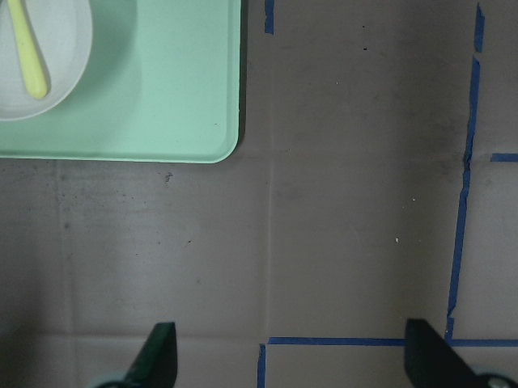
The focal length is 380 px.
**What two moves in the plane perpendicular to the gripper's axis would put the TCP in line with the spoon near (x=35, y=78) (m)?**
0.266 metres left / 0.160 metres up

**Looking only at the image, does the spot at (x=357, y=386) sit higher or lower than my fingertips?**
lower

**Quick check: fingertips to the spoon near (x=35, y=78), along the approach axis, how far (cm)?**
27.2 centimetres

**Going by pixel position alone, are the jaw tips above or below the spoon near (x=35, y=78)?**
below

